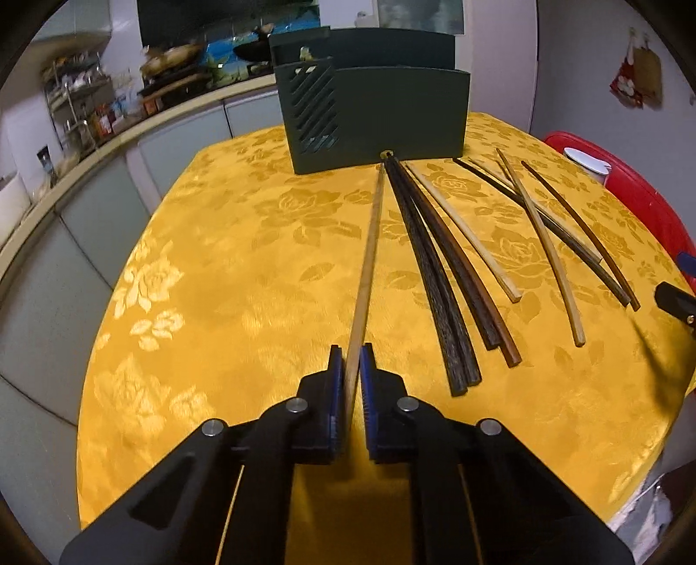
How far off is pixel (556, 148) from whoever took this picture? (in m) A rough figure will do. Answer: 0.53
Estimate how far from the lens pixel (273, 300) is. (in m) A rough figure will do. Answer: 0.16
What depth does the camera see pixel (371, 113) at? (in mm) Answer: 233
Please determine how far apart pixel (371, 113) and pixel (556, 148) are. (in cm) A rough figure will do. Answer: 71
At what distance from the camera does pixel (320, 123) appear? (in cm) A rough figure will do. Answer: 23
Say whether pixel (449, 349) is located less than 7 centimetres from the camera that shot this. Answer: No
